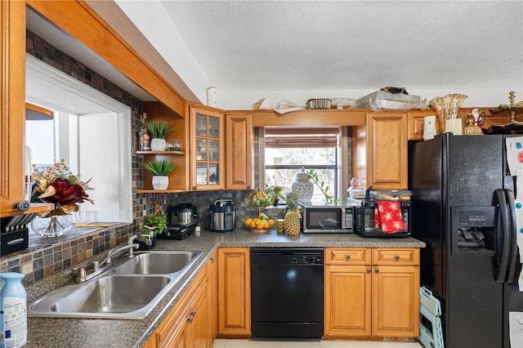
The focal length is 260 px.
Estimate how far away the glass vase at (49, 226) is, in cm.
145.7
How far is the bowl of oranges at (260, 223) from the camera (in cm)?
265.0
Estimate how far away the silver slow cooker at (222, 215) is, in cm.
264.1
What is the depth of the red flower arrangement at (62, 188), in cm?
132.6
